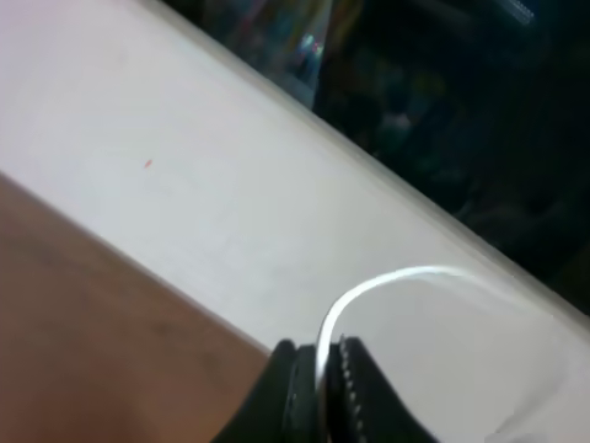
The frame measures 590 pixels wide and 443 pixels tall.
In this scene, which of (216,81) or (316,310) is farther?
(316,310)

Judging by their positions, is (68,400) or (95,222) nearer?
(68,400)

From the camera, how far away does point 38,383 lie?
451 mm

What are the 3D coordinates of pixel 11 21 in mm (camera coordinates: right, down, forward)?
(-422, -298, 619)

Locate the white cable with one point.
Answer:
(350, 297)

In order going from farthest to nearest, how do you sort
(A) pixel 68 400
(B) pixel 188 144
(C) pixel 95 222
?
(C) pixel 95 222 → (B) pixel 188 144 → (A) pixel 68 400

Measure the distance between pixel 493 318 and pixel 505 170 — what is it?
24.6 centimetres

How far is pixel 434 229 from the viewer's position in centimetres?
61.7

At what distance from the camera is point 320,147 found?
0.608 meters

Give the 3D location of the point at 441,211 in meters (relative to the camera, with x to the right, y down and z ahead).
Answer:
(0.231, -0.016, 0.611)

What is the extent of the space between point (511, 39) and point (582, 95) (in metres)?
0.133

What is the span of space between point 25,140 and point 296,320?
53.5 cm

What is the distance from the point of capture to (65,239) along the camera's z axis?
0.652m

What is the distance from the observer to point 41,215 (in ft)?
2.173

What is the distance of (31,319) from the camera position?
0.508 meters

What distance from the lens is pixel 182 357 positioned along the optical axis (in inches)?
23.46

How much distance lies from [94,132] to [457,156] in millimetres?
572

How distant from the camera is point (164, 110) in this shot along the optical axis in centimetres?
62.4
